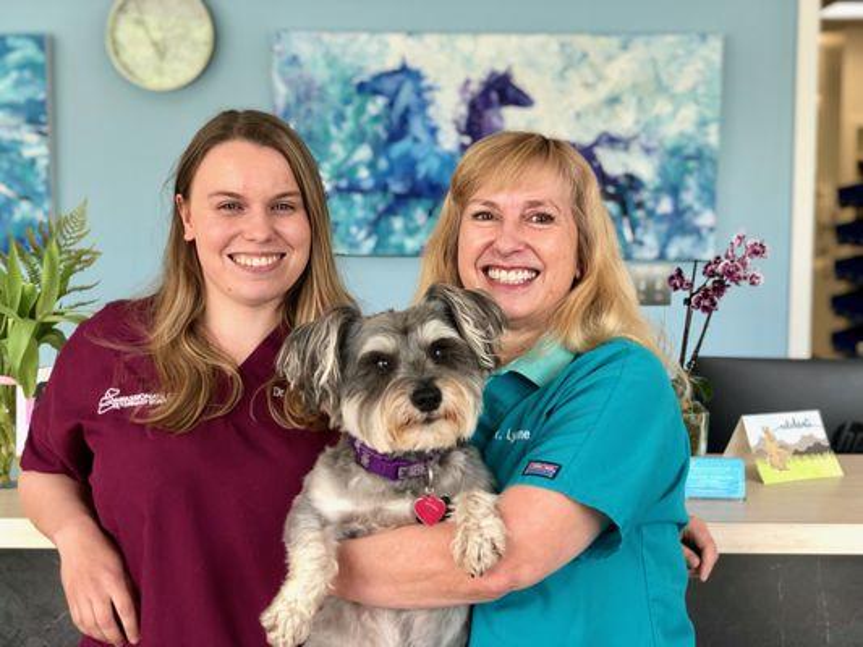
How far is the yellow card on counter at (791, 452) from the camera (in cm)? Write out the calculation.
Edge pixels: (724, 453), (830, 443)
Physical size ≈ 26.7 cm
Size in the image = √((830 - 724)² + (453 - 443)²) = 106 px
Focal length ≈ 930 px
Depth = focal length × physical size / size in the image = 930 × 26.7 / 106 = 234.3 cm
